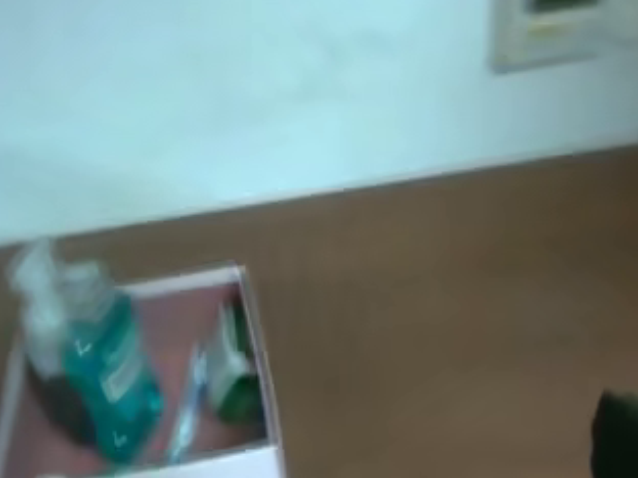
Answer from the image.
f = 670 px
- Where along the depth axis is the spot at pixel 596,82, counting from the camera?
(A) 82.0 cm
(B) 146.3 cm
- (A)
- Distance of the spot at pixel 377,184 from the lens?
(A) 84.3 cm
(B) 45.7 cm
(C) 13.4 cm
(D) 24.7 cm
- (A)
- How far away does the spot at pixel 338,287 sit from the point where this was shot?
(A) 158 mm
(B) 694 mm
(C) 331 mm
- (B)
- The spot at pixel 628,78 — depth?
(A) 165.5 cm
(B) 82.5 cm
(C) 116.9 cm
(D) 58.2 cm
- (B)
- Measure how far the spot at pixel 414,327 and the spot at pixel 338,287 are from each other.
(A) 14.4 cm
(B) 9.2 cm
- (B)
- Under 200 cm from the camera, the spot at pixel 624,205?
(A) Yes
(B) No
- (A)
